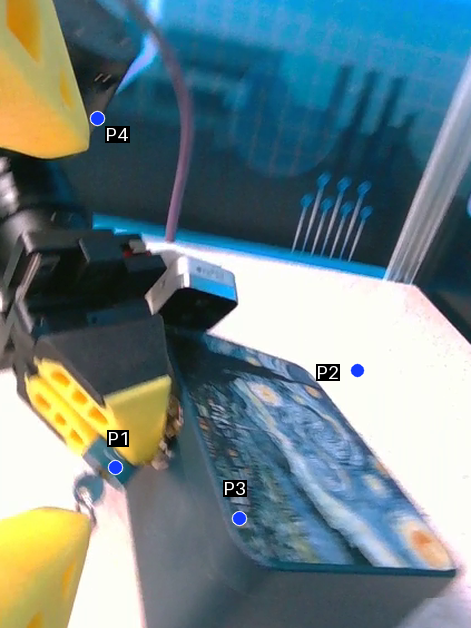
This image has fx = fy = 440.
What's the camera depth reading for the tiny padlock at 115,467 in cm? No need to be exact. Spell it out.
Nineteen centimetres
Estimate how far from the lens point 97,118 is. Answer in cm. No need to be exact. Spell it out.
Twenty-one centimetres
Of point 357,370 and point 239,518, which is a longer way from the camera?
Point 357,370
